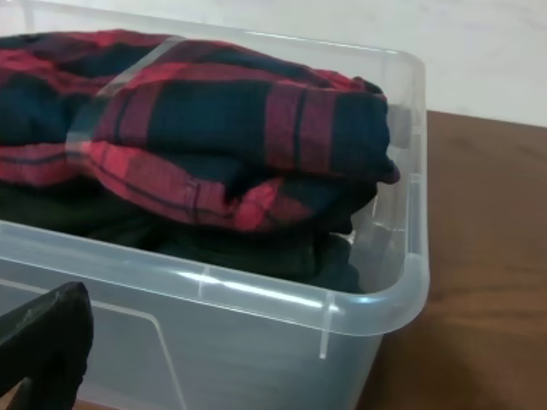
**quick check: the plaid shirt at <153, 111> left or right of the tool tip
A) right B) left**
B

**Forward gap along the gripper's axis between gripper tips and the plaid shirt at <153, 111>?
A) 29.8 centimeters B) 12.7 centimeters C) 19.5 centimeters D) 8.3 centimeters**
B

